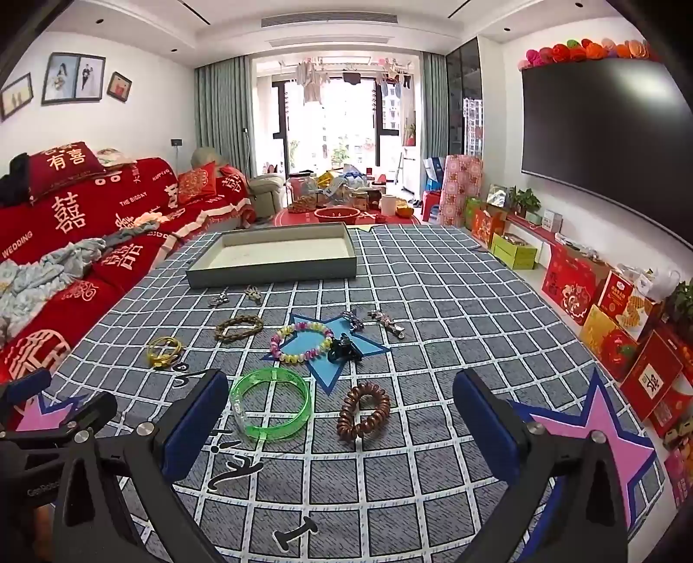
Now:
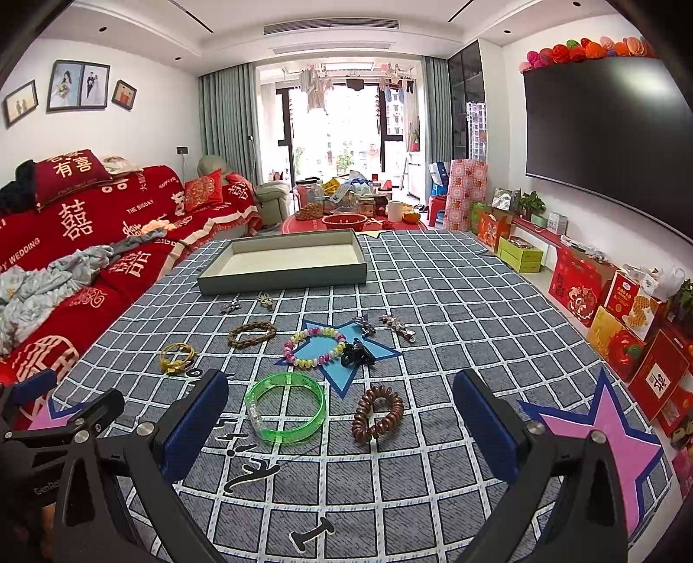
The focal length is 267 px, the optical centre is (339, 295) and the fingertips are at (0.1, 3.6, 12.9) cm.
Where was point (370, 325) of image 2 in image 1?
[359, 320]
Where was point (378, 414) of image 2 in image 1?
[364, 411]
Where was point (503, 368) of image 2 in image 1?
[494, 367]
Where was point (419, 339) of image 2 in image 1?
[408, 335]
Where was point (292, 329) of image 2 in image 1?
[279, 323]
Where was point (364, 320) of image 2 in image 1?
[353, 315]
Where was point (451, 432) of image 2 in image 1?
[439, 431]
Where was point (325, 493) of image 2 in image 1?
[308, 491]
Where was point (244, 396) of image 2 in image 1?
[229, 392]
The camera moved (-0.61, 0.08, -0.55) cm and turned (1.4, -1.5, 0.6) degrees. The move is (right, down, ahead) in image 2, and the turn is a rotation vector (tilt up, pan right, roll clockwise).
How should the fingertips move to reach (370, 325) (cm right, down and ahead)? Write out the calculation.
In image 1: (359, 320)
Lens distortion: small
Without the rotation = (359, 320) rotated by (-1.4, 1.5, -0.6) degrees = (366, 326)
Parallax in x = 366 - 370 = -4 px, too small to triangulate
Estimated depth ≈ 32.5 cm
Right of the camera = (x - centre x) × depth / focal length = (370 - 339) × 32.5 / 267 = 3.8 cm
Down from the camera = (y - centre y) × depth / focal length = (325 - 295) × 32.5 / 267 = 3.7 cm
From the fingertips = (right, down, depth) - fingertips = (3.8, 3.7, 32.5) - (0.1, 3.6, 12.9) = (3.7, 0.1, 19.6) cm
Between the fingers? no
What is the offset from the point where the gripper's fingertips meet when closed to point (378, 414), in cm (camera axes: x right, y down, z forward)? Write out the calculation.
In image 1: (364, 411)
Lens distortion: small
Without the rotation = (364, 411) rotated by (-1.4, 1.5, -0.6) degrees = (373, 419)
Parallax in x = 373 - 378 = -5 px, too small to triangulate
Estimated depth ≈ 21.9 cm
Right of the camera ≈ 3.5 cm
Down from the camera ≈ 10.5 cm
From the fingertips = (right, down, depth) - fingertips = (3.5, 10.5, 21.9) - (0.1, 3.6, 12.9) = (3.4, 6.9, 9.0) cm
Between the fingers? no
